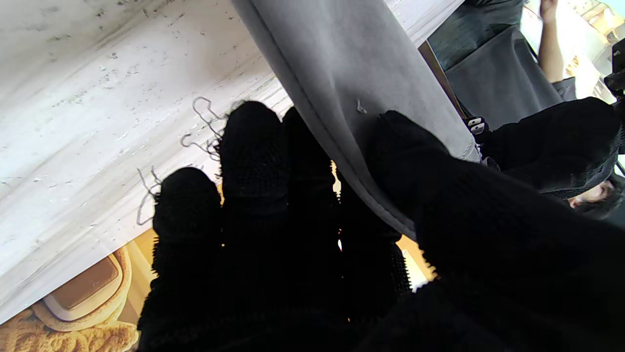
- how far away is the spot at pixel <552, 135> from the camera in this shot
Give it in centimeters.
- About 23.4 cm.
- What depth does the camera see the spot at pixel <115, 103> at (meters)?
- About 0.177 m.
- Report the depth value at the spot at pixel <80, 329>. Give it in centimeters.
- About 39.8 cm.
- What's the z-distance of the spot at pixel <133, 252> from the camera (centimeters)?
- About 47.0 cm.
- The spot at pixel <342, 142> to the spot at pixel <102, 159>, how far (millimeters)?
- About 219 mm.
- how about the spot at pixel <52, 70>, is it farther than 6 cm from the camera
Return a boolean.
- True
